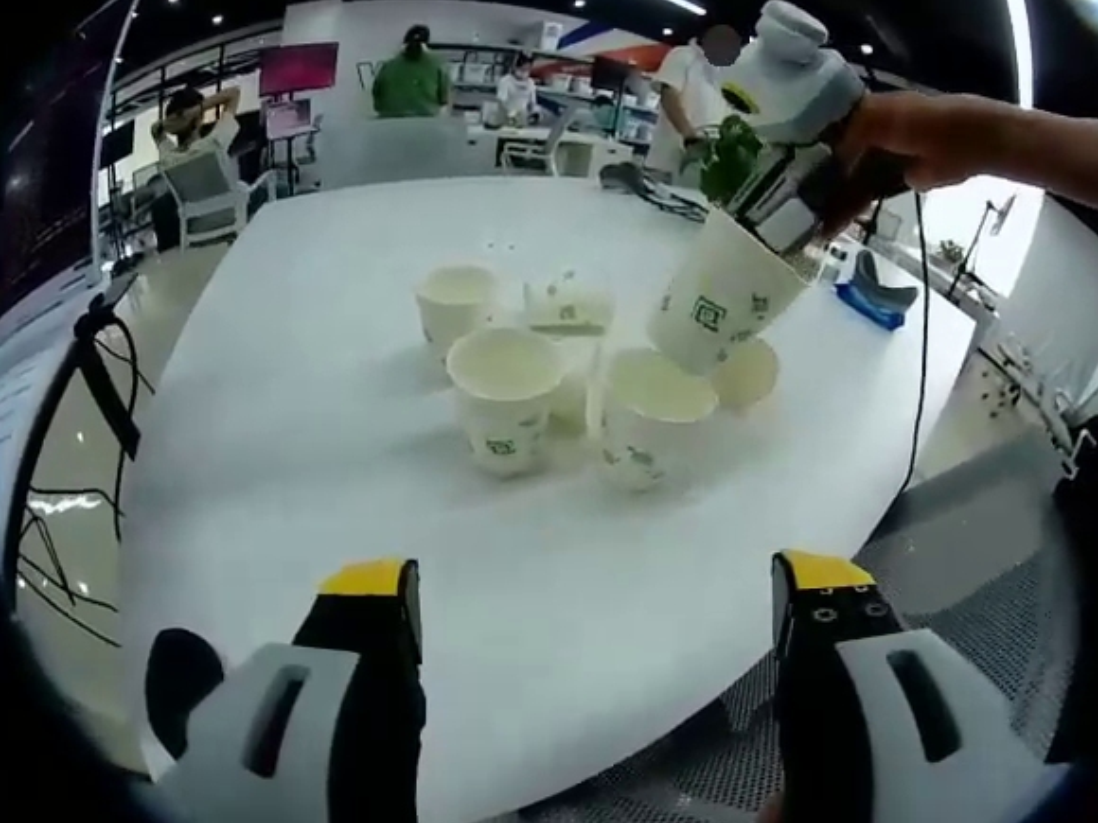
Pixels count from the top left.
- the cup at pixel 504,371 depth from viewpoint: 0.246 m
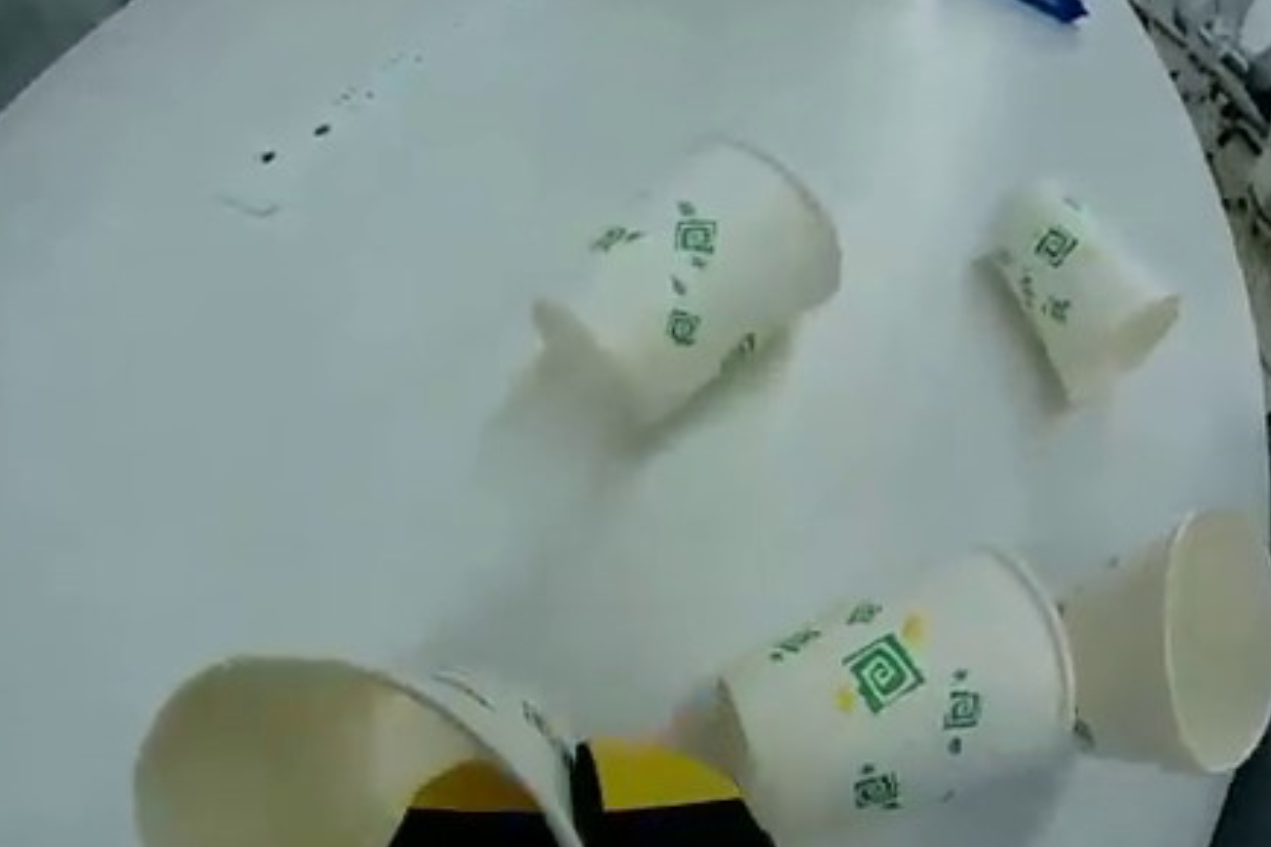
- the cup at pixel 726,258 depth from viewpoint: 0.167 m
